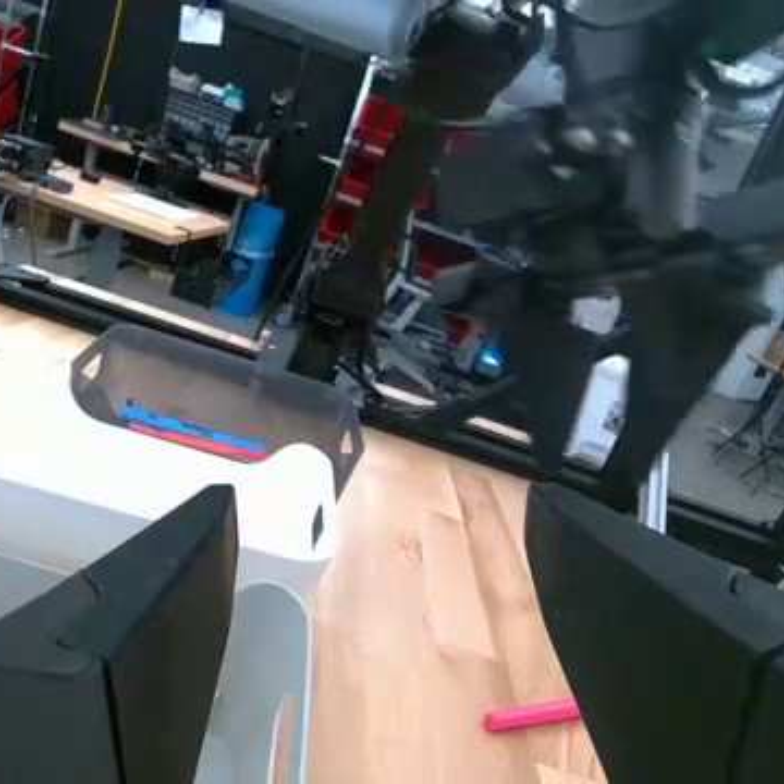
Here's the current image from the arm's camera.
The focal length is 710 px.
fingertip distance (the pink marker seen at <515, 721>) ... 326 millimetres
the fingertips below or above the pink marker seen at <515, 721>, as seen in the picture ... above
